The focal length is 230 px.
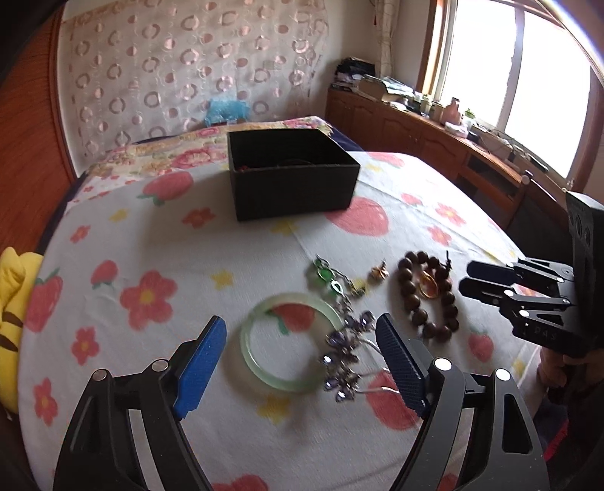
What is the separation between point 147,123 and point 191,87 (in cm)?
47.2

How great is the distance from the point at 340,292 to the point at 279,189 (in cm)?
10.9

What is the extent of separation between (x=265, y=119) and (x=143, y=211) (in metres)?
2.001

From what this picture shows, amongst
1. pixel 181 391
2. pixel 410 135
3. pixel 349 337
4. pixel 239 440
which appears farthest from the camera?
pixel 410 135

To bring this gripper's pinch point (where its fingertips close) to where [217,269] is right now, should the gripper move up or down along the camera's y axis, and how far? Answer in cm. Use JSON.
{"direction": "up", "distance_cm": 2.5}

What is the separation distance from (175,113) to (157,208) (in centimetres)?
188.1

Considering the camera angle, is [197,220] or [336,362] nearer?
[336,362]

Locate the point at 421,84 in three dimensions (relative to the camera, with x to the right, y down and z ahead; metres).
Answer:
(0.992, -1.426, 1.335)

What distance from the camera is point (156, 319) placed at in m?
0.145

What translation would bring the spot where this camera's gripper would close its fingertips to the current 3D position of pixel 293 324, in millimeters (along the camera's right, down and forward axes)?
(-6, 13, 29)

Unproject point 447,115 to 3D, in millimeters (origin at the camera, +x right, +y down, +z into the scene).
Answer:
(1004, -977, 1146)

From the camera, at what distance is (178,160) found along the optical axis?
908mm

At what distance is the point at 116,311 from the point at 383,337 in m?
0.194

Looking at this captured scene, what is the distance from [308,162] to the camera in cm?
30.4

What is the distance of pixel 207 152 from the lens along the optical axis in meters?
0.975

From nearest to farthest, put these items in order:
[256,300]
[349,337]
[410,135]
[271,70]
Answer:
[349,337]
[256,300]
[410,135]
[271,70]

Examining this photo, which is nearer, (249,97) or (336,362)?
(336,362)

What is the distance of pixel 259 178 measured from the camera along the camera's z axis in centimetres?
19.5

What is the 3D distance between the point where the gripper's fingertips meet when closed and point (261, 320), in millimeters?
41

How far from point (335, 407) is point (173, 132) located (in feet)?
7.090

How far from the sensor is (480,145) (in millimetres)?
1069

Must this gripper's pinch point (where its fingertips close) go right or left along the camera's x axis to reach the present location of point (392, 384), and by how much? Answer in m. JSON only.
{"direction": "right", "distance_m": 0.062}

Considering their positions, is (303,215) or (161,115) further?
(161,115)

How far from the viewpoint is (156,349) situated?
0.425 ft

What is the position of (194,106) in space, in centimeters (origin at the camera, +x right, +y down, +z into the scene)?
(-89.8, -126.1, 149.8)

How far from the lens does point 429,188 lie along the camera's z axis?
13.25 inches

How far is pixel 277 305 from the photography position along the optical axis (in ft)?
0.548
